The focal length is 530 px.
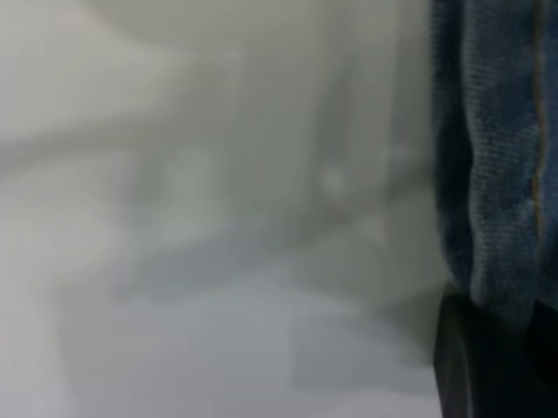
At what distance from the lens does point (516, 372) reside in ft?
0.31

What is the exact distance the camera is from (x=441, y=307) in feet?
0.42

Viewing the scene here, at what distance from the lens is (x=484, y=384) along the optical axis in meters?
0.09

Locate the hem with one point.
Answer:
(506,174)

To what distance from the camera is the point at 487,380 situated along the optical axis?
0.09 meters

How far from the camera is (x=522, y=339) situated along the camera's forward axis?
0.11 meters

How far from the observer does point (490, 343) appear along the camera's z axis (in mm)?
103

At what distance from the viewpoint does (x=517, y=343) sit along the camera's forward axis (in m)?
0.10

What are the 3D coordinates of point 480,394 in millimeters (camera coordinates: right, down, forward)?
(32, 29, 87)

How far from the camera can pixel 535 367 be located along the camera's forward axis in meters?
0.10

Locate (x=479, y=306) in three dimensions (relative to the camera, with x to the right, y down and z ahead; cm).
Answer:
(4.3, 2.0, 11.8)
